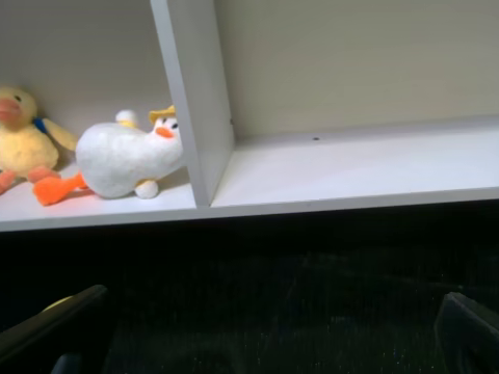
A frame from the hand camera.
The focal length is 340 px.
Would nudging the yellow plush duck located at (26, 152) a little to the left in the camera's view make the gap between the yellow plush duck and the gripper larger or smaller?
larger
To open up the sideways distance to the yellow plush duck, should the arm shift right or left as seen by the wrist camera?
right
